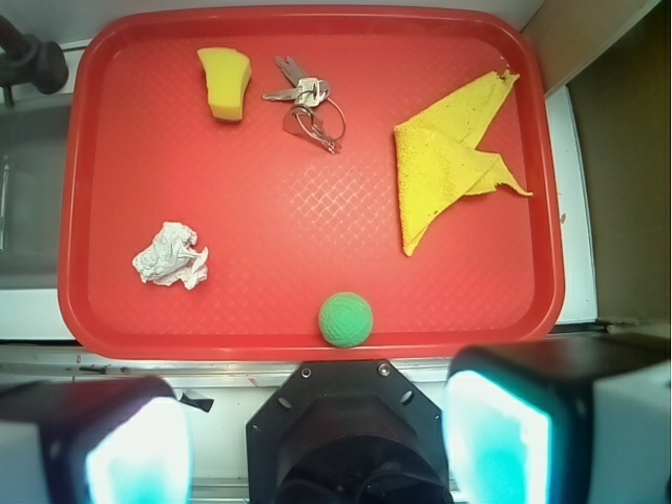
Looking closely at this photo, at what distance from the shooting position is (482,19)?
1.060ft

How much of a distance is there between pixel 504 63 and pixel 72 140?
0.433 m

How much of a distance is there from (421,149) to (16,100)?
1.393 ft

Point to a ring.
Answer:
(306,103)

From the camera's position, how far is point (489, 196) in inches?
12.91

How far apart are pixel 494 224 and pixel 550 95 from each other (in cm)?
14.3

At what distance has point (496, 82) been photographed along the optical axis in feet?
1.087

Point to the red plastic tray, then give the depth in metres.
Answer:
(315,336), 0.307 metres

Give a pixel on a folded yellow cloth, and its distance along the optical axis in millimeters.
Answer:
[447,158], 321 millimeters

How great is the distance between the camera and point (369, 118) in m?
0.331

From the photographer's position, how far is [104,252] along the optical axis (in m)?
0.316

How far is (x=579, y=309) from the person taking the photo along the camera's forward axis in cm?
32.9

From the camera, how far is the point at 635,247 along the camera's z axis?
0.286m

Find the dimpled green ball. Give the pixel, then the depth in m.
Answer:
[345, 318], 0.283 m

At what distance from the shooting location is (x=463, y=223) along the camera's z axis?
12.81 inches

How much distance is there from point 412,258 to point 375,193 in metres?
0.070

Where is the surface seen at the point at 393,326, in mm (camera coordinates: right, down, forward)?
(68, 63, 316)

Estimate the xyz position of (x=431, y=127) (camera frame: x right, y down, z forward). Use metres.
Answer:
(0.107, -0.124, 0.326)

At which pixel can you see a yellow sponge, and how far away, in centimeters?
(224, 82), 31.1 centimeters

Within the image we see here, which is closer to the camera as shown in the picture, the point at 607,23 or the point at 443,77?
the point at 607,23
